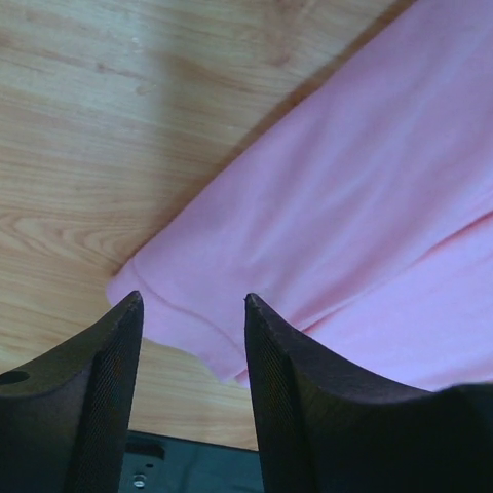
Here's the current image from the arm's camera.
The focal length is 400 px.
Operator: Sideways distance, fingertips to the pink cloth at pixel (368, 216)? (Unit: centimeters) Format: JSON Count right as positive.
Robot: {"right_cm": 8.1}
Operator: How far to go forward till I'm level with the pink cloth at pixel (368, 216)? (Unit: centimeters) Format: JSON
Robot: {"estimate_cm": 5.1}
